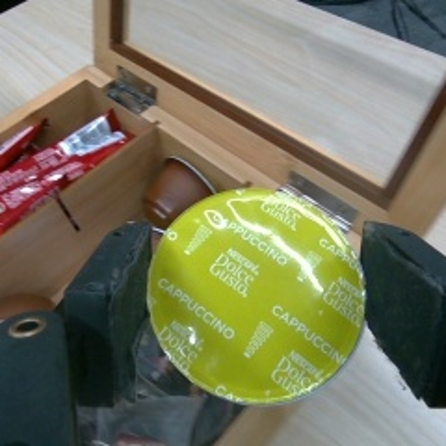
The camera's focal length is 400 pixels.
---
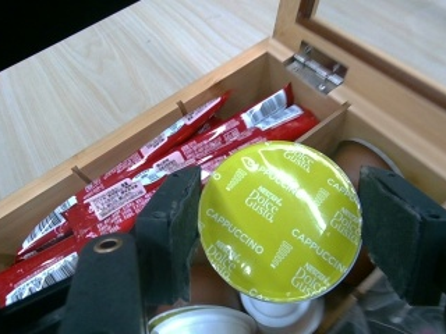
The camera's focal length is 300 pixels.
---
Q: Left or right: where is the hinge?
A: Right.
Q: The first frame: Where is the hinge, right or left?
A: Left.
